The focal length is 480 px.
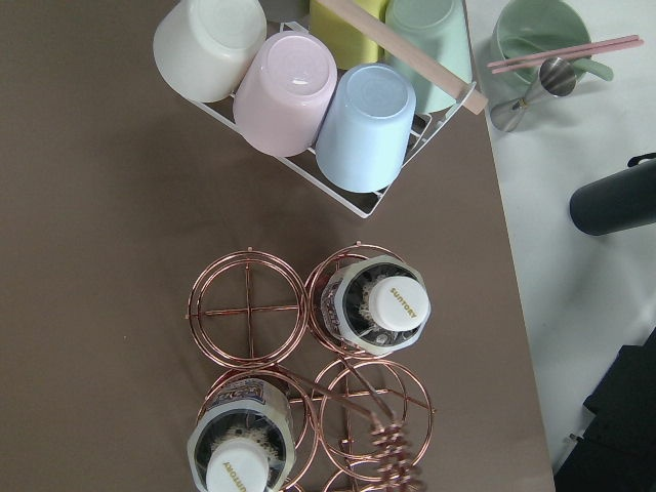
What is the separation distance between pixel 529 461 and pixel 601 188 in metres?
0.34

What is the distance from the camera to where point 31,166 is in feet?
1.46

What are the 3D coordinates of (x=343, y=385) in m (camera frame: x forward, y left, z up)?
(0.463, -0.015, -0.133)

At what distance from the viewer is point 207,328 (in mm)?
451

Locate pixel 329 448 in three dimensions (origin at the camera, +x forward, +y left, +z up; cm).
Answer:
(44.9, -0.1, -18.8)

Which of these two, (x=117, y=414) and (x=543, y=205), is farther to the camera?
(x=543, y=205)

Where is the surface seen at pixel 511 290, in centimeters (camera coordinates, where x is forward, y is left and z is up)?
(50.2, -19.3, -4.4)

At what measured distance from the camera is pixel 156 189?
46.1 cm

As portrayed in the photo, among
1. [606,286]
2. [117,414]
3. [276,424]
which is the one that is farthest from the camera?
[606,286]

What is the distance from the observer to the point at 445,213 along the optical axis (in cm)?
50.3

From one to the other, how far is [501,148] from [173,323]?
46.6cm

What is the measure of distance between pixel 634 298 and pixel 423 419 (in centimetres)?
37.1

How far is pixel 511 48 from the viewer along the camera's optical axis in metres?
0.64

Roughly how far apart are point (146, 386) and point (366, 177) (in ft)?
0.90

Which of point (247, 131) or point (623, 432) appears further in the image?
point (623, 432)

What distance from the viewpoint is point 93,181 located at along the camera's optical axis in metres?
0.45

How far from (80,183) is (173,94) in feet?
0.41

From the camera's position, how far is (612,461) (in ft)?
1.63

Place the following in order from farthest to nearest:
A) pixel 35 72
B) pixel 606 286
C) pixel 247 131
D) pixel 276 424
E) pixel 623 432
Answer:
pixel 606 286 > pixel 623 432 > pixel 35 72 > pixel 247 131 > pixel 276 424

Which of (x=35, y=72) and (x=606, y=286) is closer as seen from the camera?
(x=35, y=72)

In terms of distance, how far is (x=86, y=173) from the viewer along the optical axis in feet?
1.48

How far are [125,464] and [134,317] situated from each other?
5.12 inches

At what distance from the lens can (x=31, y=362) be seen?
422 millimetres
